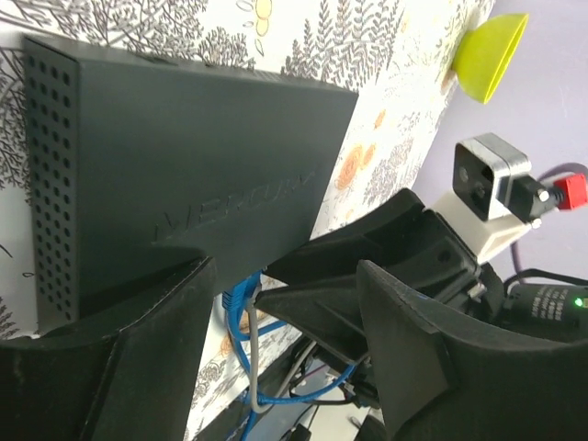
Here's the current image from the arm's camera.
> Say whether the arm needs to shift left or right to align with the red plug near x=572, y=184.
right
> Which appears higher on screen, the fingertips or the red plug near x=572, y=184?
the red plug near x=572, y=184
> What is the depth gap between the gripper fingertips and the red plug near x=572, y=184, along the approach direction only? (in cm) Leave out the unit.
6.0
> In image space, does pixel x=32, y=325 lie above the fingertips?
no
